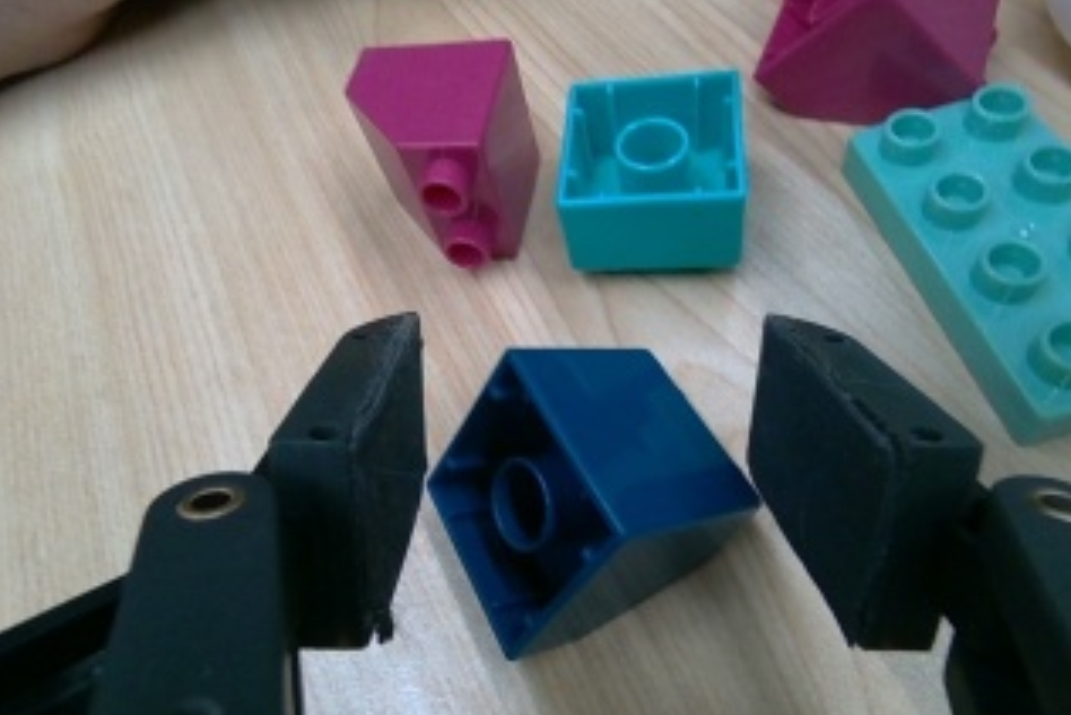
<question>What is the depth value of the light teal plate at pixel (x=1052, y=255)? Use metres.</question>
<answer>0.118 m</answer>
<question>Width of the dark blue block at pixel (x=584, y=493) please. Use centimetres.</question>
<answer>4.1 cm</answer>
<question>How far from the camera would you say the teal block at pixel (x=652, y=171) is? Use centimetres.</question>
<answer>12.8 cm</answer>
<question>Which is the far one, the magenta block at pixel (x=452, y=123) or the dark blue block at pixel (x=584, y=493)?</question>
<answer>the magenta block</answer>
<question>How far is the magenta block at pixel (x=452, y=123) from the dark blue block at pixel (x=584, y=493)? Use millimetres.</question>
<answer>72 mm</answer>
